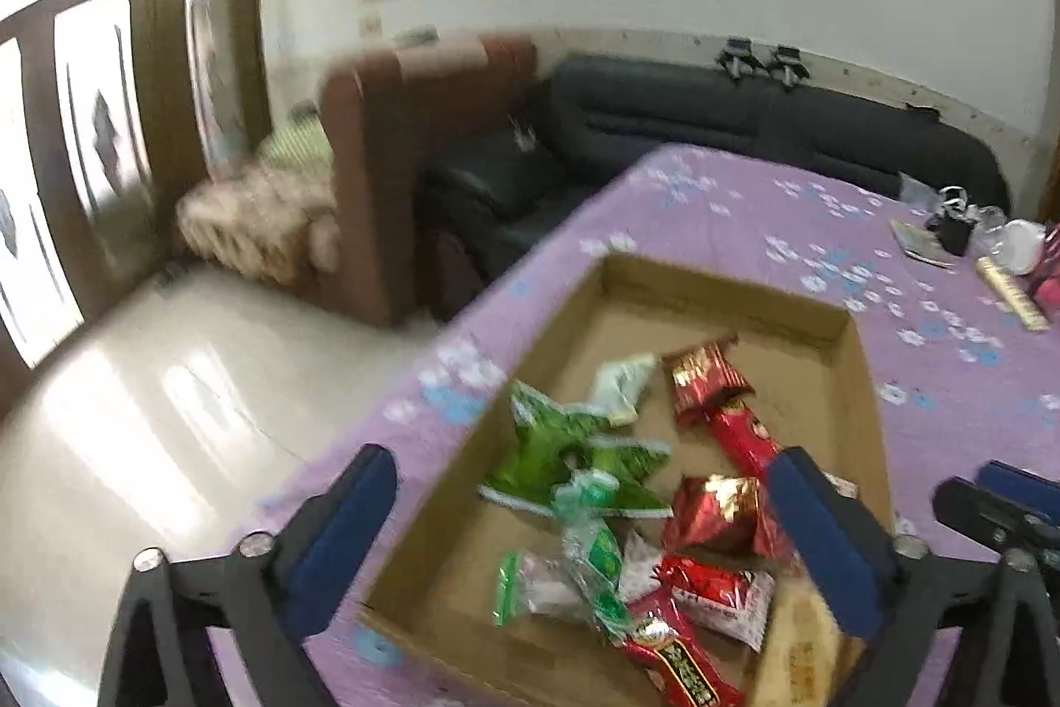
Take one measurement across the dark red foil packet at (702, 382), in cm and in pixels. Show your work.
Actual span: about 3.9 cm
Endpoints: (672, 392), (737, 371)
Span in pixels = sqrt((737 - 672)^2 + (392 - 371)^2) = 68 px
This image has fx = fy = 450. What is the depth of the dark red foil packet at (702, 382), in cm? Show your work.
Distance = focal length * actual span / span in pixels = 450 * 3.9 / 68 = 25.8 cm
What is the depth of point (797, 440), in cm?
24.6
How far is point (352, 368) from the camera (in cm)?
132.6
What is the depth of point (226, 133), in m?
2.04
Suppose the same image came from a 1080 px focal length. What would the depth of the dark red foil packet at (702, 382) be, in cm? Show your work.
Distance = focal length * actual span / span in pixels = 1080 * 3.9 / 68 = 61.9 cm
